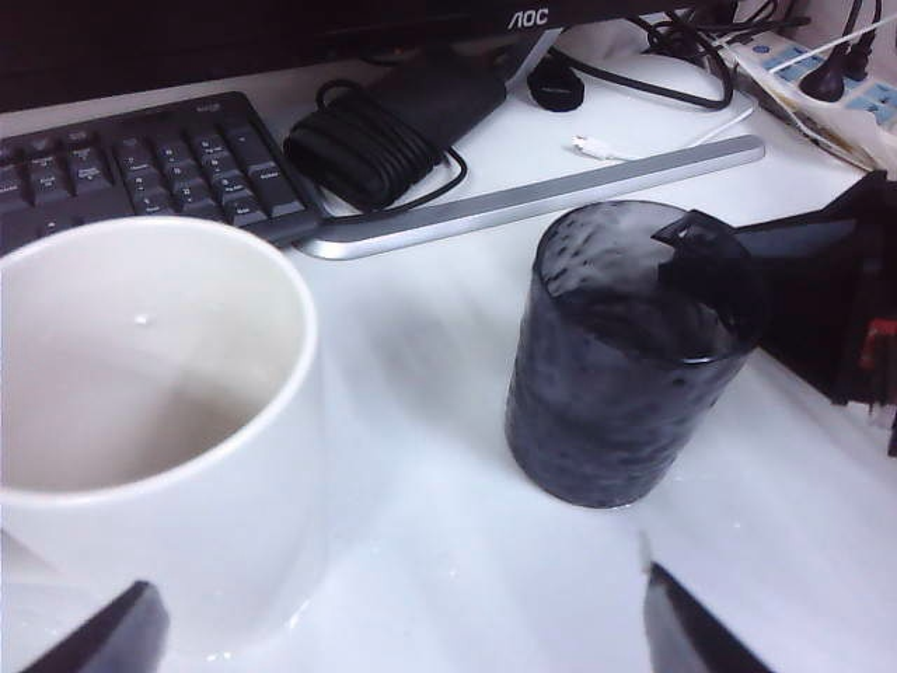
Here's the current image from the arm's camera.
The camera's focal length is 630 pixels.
Prompt: A crop window is centered on the white cup at (163,452). To re-center it on the black cup at (646,314), which way should it slide, right or left?
a. right b. left
Response: a.

Prompt: If the keyboard at (201,157) swapped spots with whatever lies at the centre of the frame, would the centre item head left or right?
a. left b. right
Response: a.

Prompt: To reach the black cup at (646,314) from the image centre, should the gripper move towards or away from the image's left edge?
a. away from b. towards
Response: a.

